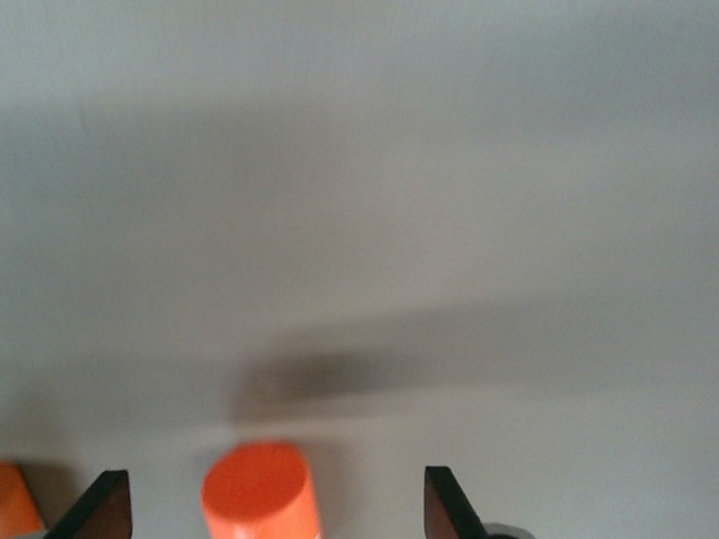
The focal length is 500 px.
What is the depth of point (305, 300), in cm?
19.2
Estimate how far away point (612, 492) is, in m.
0.231
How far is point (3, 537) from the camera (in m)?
0.217
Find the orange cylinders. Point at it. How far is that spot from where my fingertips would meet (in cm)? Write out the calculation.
Where the fingertips would meet: at (280, 479), depth ~ 16.4 cm
Orange cylinders: at (263, 510), depth ~ 19.5 cm
Forward = object depth - fingertip depth = 19.5 - 16.4 = 3.1 cm
Right of the fingertips ~ -0.9 cm
Down from the fingertips ~ 2.4 cm
Total distance = sqrt(forward**2 + right**2 + down**2) = sqrt(3.1**2 + (-0.9)**2 + 2.4**2) = 4.0 cm
